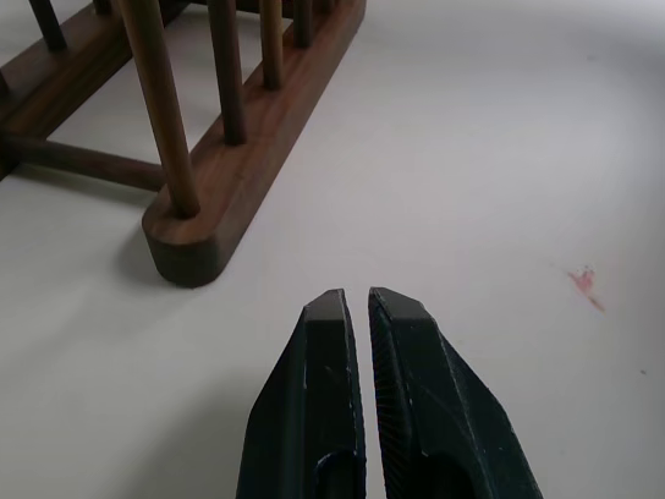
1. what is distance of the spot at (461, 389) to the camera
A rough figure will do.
Maybe 3 inches.
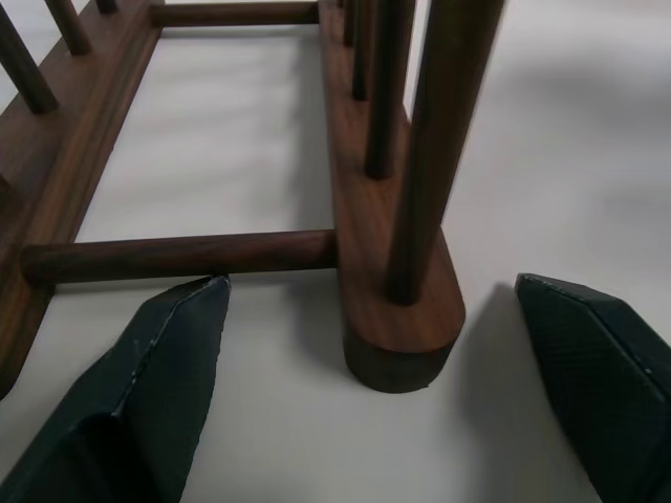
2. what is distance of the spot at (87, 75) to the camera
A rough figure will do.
Maybe 6 inches.
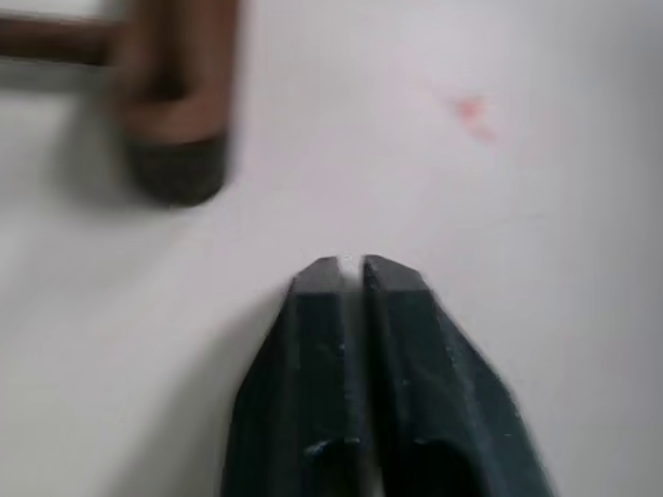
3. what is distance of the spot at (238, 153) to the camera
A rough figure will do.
Maybe 4 inches.
